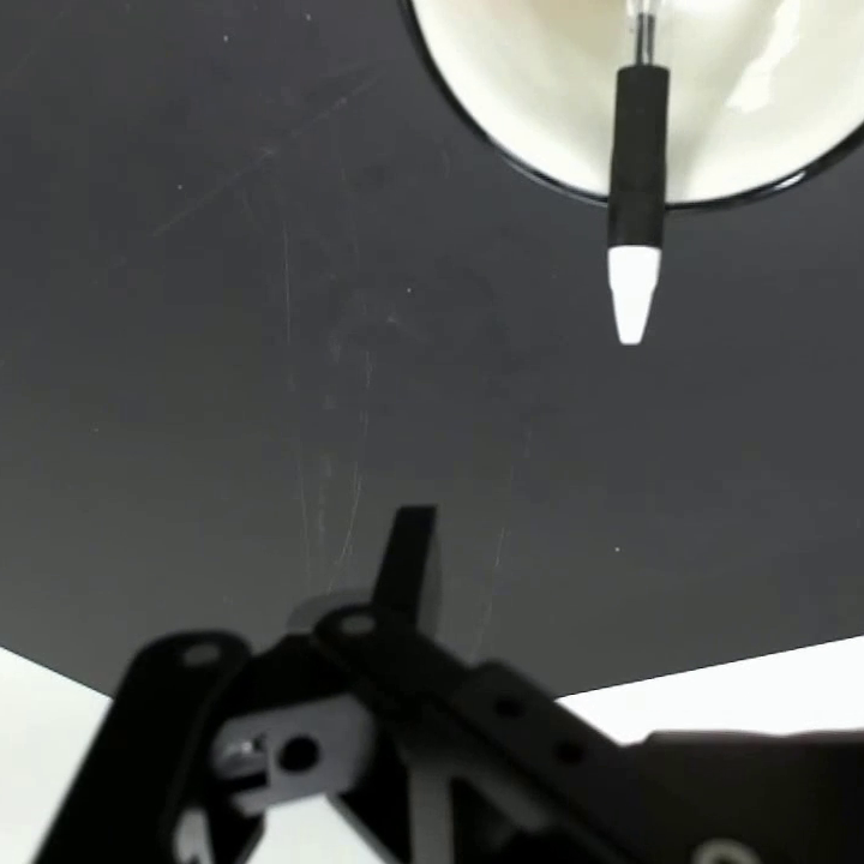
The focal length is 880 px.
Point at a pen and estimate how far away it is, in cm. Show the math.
Location: (640, 156)
Edges: (609, 172), (667, 173)
Apparent size = √((667 - 609)² + (173 - 172)²) = 58 px
Real size ≈ 1.1 cm
Distance from the camera = focal length · real size / apparent size = 880 · 1.1 / 58 = 16.7 cm
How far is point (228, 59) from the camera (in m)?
0.274
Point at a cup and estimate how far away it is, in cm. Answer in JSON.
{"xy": [522, 102], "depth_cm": 17.9}
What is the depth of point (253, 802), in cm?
11.2
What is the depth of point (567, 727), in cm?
8.9
